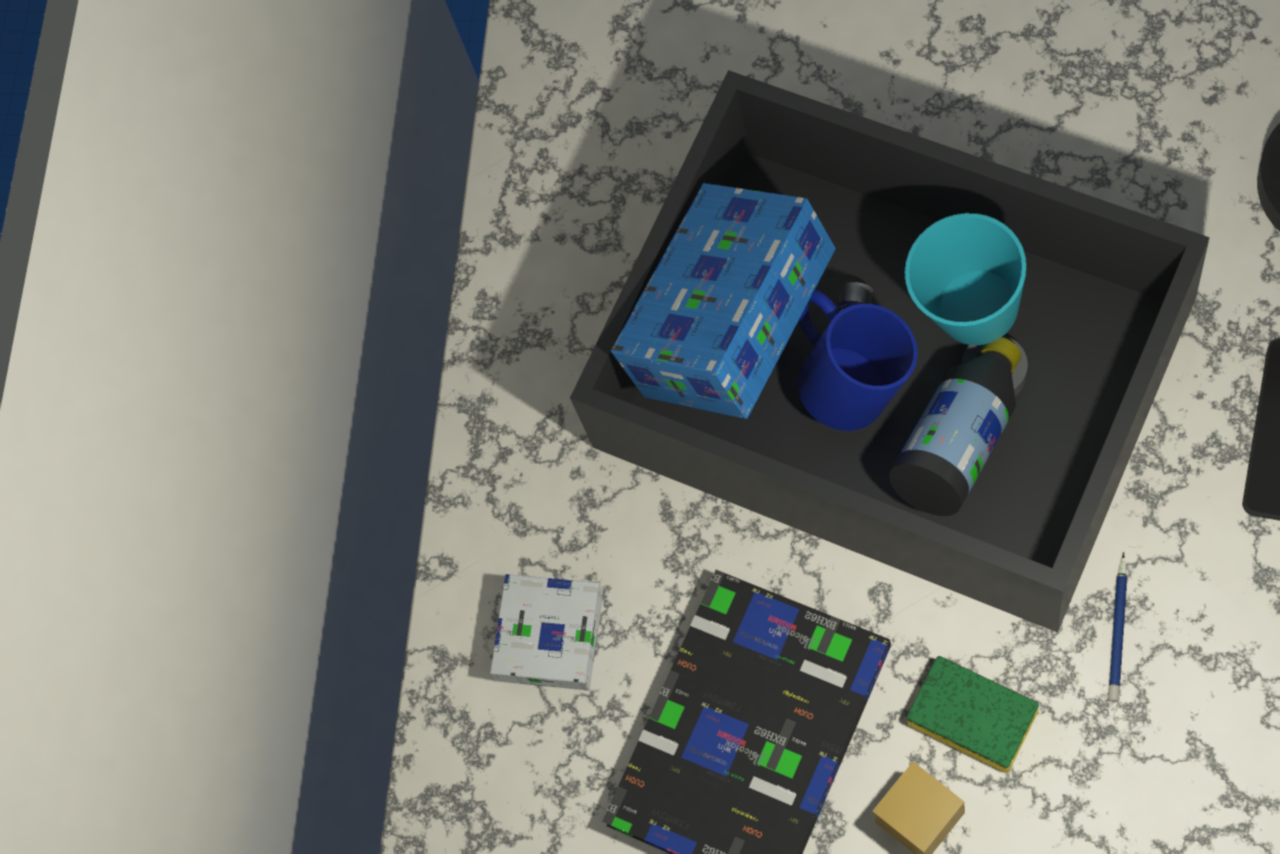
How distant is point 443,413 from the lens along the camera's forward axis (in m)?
1.969

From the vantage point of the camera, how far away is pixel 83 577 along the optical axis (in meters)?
1.505

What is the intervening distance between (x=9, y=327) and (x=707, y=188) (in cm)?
65.4

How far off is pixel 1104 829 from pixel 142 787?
70.7 cm

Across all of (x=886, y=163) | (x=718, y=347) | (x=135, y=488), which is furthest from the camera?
(x=886, y=163)

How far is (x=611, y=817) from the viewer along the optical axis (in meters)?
1.816

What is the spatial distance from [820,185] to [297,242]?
0.435m

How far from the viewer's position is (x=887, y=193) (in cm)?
195.8

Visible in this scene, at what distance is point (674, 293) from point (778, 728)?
13.45 inches

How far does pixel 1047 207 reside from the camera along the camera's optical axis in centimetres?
184.7

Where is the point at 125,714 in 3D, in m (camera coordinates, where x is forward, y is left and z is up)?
(1.588, 0.342, -0.191)

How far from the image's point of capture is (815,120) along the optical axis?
188.6 cm

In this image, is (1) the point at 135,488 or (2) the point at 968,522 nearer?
(1) the point at 135,488

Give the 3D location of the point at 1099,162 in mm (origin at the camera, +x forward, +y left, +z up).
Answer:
(1965, -378, 218)

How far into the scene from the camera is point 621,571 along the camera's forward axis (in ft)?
6.243

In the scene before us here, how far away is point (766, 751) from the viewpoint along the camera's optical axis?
1.817 m

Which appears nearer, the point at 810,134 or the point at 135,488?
the point at 135,488
